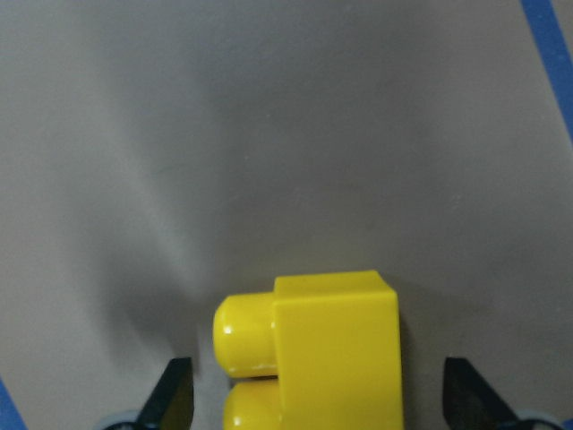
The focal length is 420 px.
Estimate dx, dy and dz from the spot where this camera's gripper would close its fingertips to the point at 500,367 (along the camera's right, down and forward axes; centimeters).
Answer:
(7.0, 0.1, 0.1)

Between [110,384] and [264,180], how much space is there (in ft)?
0.33

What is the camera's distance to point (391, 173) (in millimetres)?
155

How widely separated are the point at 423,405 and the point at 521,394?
39 millimetres

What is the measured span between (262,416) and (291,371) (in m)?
0.02

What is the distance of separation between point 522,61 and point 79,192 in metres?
0.17

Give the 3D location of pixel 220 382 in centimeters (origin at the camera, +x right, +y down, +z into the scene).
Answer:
(-2.7, 6.5, 16.1)

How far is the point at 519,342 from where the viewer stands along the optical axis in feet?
0.53

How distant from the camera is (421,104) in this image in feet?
0.50

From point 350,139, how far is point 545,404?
129mm

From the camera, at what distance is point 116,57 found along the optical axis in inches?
5.94

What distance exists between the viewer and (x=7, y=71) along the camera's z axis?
15.1 cm

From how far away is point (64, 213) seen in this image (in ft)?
0.51

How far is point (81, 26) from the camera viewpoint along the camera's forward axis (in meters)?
0.15

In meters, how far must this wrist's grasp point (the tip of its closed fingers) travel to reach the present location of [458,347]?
0.05

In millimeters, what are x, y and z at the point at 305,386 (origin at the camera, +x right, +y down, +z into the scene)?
(5, 53, 129)

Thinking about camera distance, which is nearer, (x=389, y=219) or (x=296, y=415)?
(x=296, y=415)

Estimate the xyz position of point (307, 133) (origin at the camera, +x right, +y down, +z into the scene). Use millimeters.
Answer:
(7, -31, 153)

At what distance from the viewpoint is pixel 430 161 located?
0.507 feet

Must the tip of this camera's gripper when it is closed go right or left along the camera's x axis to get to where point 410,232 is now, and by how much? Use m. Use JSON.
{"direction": "right", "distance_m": 0.033}

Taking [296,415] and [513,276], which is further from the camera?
[513,276]

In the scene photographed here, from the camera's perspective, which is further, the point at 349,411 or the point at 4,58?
the point at 4,58

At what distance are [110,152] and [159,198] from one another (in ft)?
0.08

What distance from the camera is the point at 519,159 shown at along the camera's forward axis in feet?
0.51
